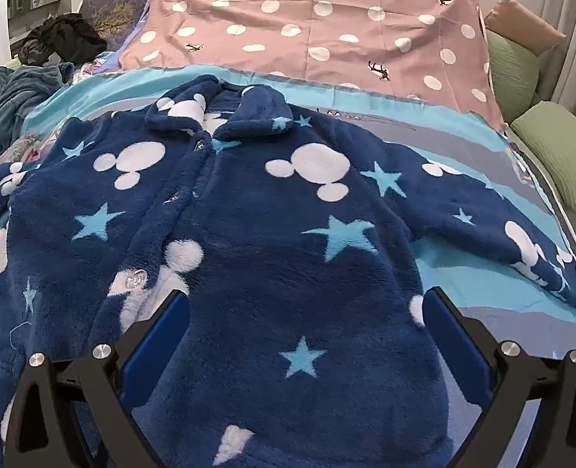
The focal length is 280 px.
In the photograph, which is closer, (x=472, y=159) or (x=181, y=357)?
(x=181, y=357)

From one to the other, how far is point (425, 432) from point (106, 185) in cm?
32.4

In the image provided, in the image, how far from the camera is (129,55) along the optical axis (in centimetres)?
77.0

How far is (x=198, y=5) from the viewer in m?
0.793

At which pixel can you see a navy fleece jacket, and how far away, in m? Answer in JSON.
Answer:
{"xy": [265, 243], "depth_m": 0.195}

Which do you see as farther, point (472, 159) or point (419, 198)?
point (472, 159)

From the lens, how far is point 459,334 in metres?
0.075

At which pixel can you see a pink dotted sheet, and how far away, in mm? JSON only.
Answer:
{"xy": [321, 24], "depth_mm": 792}

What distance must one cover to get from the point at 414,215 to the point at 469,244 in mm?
63

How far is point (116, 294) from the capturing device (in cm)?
14.9

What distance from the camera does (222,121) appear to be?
324 mm

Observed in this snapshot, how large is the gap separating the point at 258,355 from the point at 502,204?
31.7cm

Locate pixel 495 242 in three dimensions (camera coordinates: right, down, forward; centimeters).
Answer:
(19.7, 1.3, 21.2)

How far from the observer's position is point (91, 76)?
2.089 feet

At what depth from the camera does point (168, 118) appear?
291 millimetres

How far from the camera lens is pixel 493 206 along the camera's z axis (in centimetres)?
25.5

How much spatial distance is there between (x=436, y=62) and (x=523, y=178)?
61.4 cm

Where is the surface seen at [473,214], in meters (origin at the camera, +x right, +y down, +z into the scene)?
(0.187, -0.016, 0.236)

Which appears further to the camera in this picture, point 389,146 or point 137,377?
point 389,146
